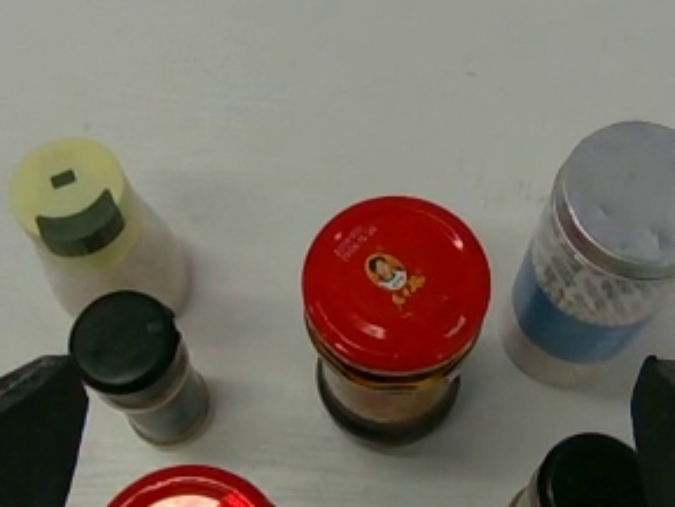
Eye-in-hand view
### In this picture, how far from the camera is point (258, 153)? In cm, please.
49.2 cm

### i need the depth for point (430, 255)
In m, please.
0.320 m

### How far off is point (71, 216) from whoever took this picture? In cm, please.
36.2 cm

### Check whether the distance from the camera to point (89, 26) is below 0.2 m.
no

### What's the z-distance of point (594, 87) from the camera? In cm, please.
50.4 cm

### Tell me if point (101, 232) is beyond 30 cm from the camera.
yes

